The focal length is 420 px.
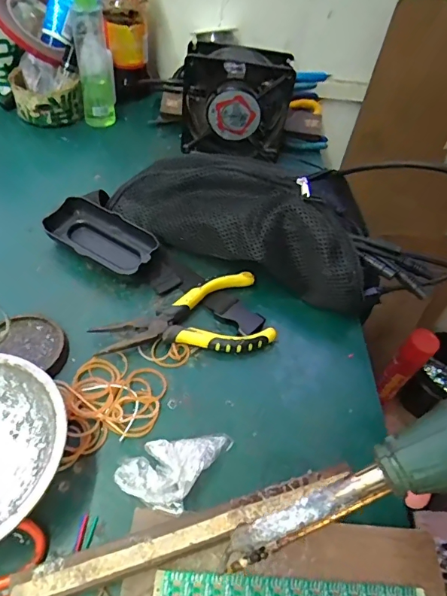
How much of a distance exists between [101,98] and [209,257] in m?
0.289

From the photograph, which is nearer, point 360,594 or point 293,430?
point 360,594

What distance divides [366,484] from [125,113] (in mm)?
586

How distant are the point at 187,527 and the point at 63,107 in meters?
0.494

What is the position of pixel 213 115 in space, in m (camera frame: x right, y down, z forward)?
(-0.012, -0.214, 0.493)

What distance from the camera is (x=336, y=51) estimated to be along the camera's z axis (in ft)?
2.023

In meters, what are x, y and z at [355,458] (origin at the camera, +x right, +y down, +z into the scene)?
(0.101, 0.123, 0.321)

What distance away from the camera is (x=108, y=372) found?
0.339 metres

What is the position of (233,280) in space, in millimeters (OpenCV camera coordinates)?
(10, -17, 396)

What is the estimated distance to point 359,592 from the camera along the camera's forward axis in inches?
10.06

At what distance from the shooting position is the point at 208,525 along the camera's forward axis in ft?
0.850

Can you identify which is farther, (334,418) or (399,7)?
(399,7)

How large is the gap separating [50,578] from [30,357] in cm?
16.1

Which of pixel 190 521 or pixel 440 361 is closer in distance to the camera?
pixel 190 521

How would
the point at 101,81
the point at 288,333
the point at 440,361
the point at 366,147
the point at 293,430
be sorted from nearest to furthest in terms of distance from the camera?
the point at 293,430 → the point at 288,333 → the point at 101,81 → the point at 366,147 → the point at 440,361

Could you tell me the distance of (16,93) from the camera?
51.0cm

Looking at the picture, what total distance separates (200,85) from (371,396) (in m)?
0.375

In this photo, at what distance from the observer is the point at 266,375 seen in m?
0.355

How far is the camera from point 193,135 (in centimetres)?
51.7

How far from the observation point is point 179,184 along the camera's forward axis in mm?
404

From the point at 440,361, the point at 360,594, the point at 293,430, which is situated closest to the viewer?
the point at 360,594

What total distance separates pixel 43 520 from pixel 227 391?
15.4 cm

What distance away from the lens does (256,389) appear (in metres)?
0.345
